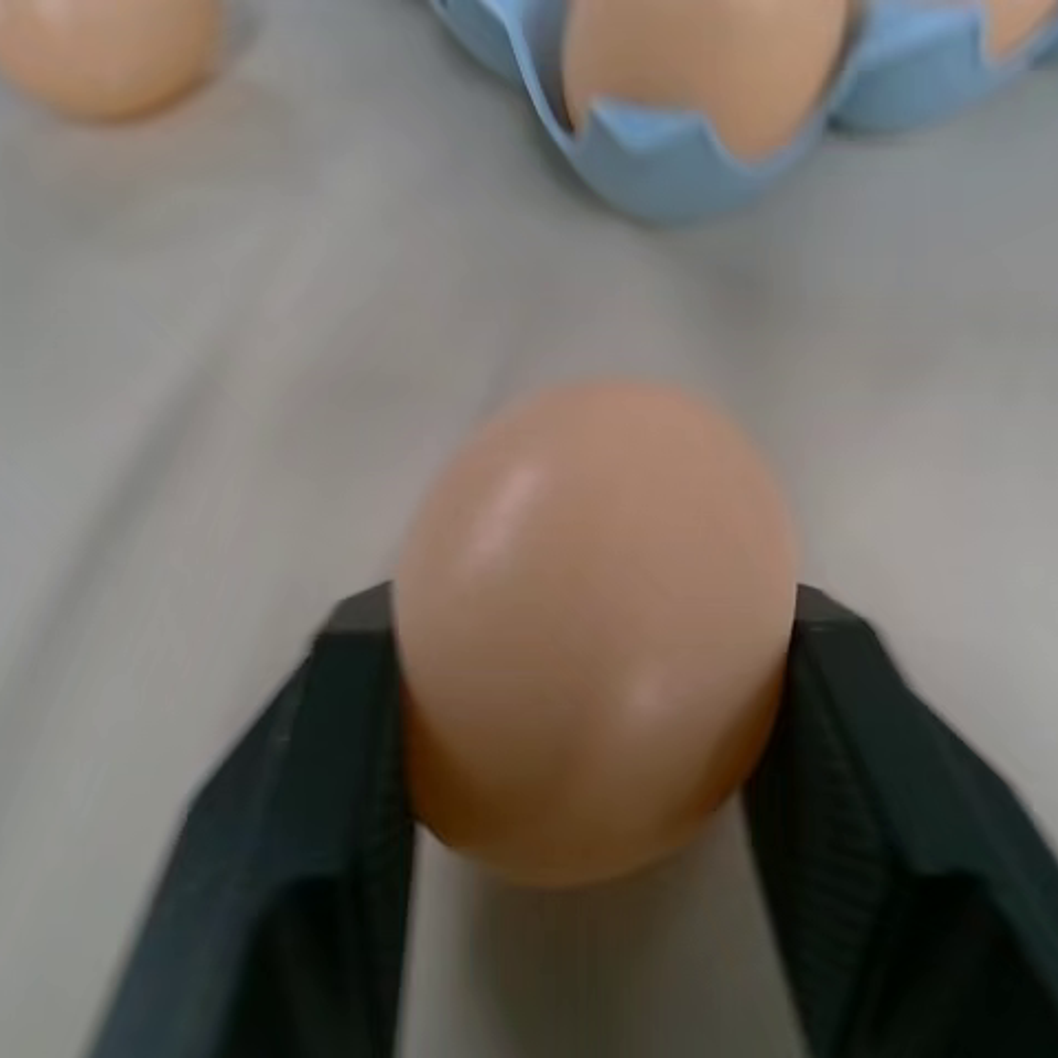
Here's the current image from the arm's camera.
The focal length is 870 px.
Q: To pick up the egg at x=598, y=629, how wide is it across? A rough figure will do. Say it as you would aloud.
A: Thirty-three millimetres
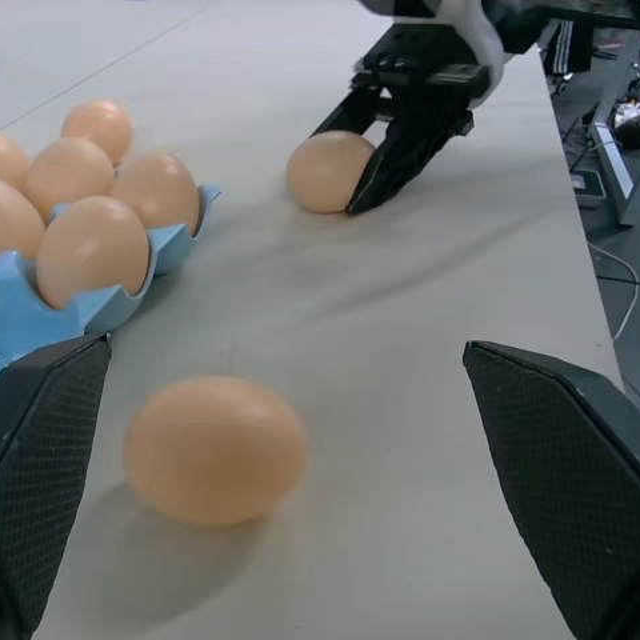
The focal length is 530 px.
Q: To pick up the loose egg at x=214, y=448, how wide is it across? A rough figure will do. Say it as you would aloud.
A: Forty-nine millimetres
